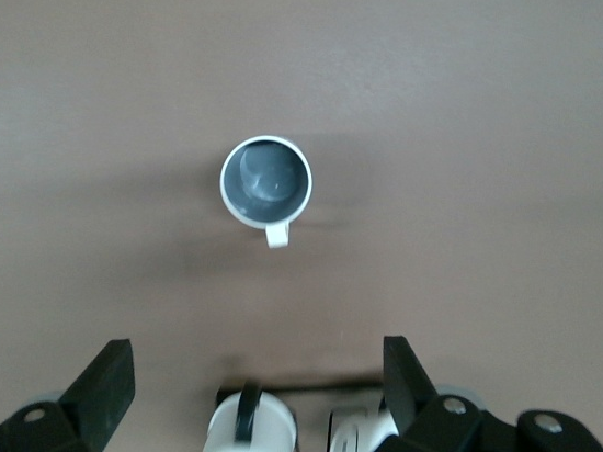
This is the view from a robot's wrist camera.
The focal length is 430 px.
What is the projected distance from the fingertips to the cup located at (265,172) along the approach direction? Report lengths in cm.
Roughly 29.2 cm.

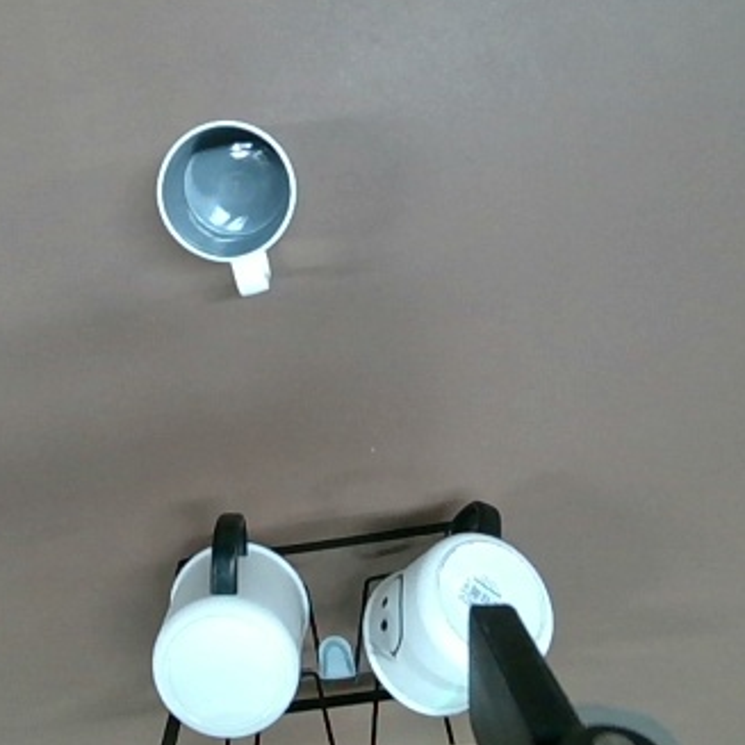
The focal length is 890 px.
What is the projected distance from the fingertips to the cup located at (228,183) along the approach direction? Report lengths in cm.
Roughly 42.8 cm.

